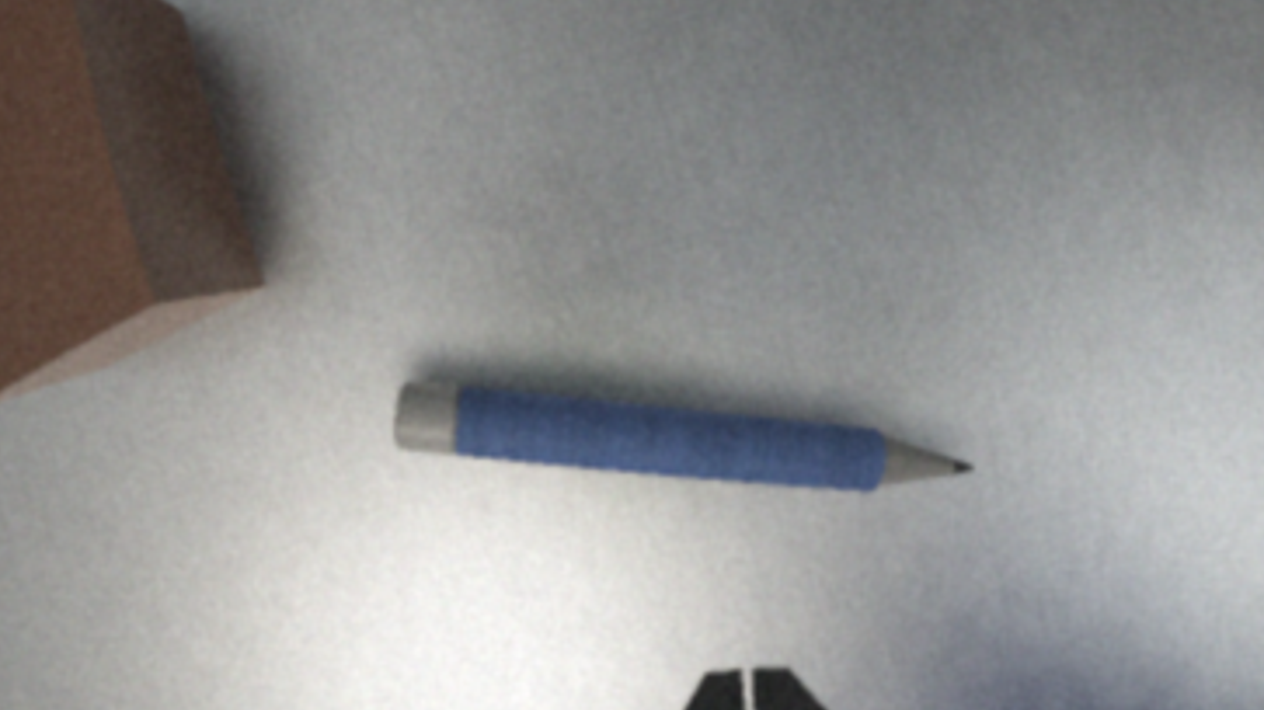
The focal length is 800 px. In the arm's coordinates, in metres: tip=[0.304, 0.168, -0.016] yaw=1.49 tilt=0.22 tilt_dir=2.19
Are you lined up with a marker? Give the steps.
Marker: at (656, 440)
Going straight down, the gripper lands at: (677, 530)
Offset right in the picture ≈ -0.005 m
Offset up in the picture ≈ 0.025 m
Picture right, in the arm's axes = (cos(yaw), sin(yaw)) = (cos(1.49), sin(1.49)) = (0.081, 0.997)
Picture up, in the arm's axes = (-sin(yaw), cos(yaw)) = (-0.997, 0.081)
Move = offset right × picture right + offset up × picture up = -0.005 × (0.081, 0.997) + 0.025 × (-0.997, 0.081) = (-0.025, -0.003) m
New position = tip + move = (0.304, 0.168) + (-0.025, -0.003) = (0.279, 0.165) m
Length of the move = √((-0.025)² + (-0.003)²) = 0.025 m
Lined up (within 0.02 m)? 0.025 ≥ 0.02, so no
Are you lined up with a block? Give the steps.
Block: at (60, 175)
Going straight down, the gripper lands at: (677, 530)
Offset right in the picture ≈ -0.103 m
Offset up in the picture ≈ 0.083 m
Picture right, in the arm's axes = (cos(yaw), sin(yaw)) = (cos(1.49), sin(1.49)) = (0.081, 0.997)
Picture up, in the arm's axes = (-sin(yaw), cos(yaw)) = (-0.997, 0.081)
Move = offset right × picture right + offset up × picture up = -0.103 × (0.081, 0.997) + 0.083 × (-0.997, 0.081) = (-0.091, -0.096) m
New position = tip + move = (0.304, 0.168) + (-0.091, -0.096) = (0.213, 0.072) m
Length of the move = √((-0.091)² + (-0.096)²) = 0.132 m
Lined up (within 0.02 m)? 0.132 ≥ 0.02, so no
